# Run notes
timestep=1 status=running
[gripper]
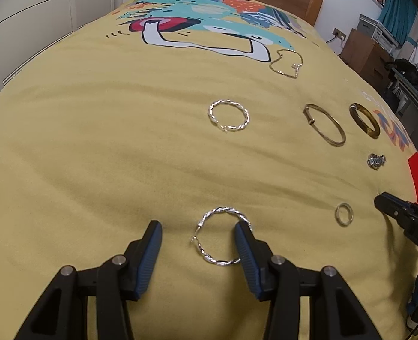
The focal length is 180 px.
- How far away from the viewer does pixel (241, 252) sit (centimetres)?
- It's roughly 9.3 cm from the lens.
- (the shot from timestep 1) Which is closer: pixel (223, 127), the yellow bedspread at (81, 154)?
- It looks like the yellow bedspread at (81, 154) is nearer.
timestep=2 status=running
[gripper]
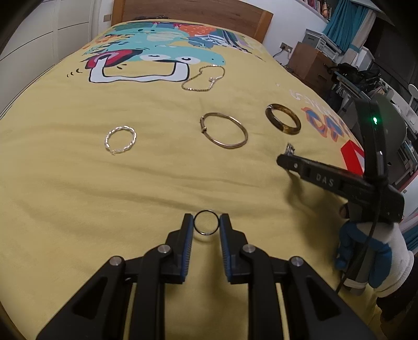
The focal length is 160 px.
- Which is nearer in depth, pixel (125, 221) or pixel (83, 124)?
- That would be pixel (125, 221).
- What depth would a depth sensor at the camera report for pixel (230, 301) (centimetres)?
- It's about 10.2 cm away.
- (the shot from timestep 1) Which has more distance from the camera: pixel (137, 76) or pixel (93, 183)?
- Pixel (137, 76) is farther.
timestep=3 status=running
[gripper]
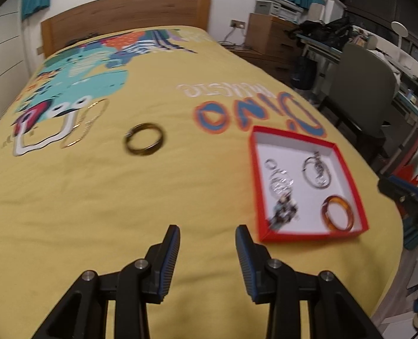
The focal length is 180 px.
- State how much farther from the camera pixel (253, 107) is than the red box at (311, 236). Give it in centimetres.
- Around 21.5 cm deeper.
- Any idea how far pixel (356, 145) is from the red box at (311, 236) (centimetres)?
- Roughly 93.3 cm.
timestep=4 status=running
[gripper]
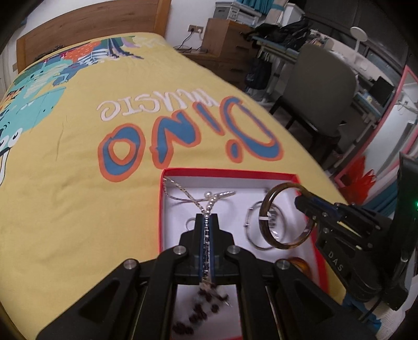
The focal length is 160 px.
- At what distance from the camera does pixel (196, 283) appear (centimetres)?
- Looks like 6.1 cm.
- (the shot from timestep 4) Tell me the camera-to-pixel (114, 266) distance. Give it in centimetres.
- I'd estimate 13.4 cm.
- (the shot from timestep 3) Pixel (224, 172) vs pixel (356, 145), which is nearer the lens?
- Pixel (224, 172) sits closer.
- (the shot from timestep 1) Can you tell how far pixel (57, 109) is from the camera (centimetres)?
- It's 14.6 cm away.
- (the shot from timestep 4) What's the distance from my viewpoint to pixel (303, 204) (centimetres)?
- I'd estimate 15.7 cm.
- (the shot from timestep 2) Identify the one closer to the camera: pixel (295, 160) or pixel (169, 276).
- Pixel (169, 276) is the nearer one.
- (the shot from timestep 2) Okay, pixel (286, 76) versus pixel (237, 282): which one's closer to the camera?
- The nearer one is pixel (237, 282).
